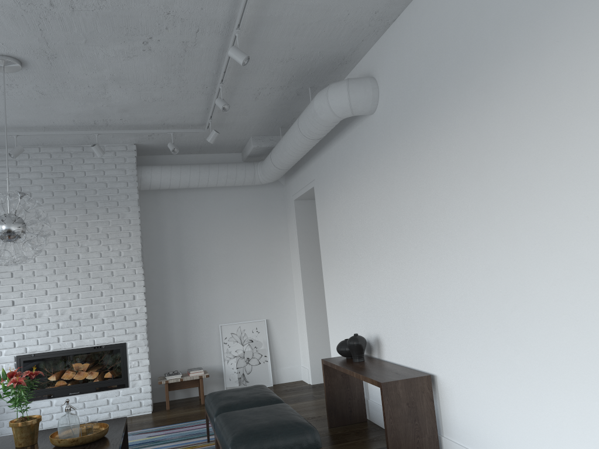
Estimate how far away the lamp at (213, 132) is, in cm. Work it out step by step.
Opposite edges: (211, 116), (210, 143)
Real span ≈ 28.3 cm
Apparent span = √((211 − 210)² + (143 − 116)²) = 27 px
Focal length ≈ 520 px
Distance = focal length × real span / apparent span = 520 × 28.3 / 27 = 545.0 cm
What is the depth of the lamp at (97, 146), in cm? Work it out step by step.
Opposite edges: (95, 135), (104, 155)
Real span ≈ 23.1 cm
Apparent span = √((104 − 95)² + (155 − 135)²) = 22 px
Distance = focal length × real span / apparent span = 520 × 23.1 / 22 = 546.0 cm
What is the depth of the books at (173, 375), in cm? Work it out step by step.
Opposite edges: (164, 376), (181, 373)
Real span ≈ 20.9 cm
Apparent span = √((181 − 164)² + (376 − 373)²) = 17 px
Distance = focal length × real span / apparent span = 520 × 20.9 / 17 = 639.3 cm
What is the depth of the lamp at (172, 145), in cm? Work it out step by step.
Opposite edges: (170, 133), (178, 153)
Real span ≈ 23.2 cm
Apparent span = √((178 − 170)² + (153 − 133)²) = 22 px
Distance = focal length × real span / apparent span = 520 × 23.2 / 22 = 548.4 cm
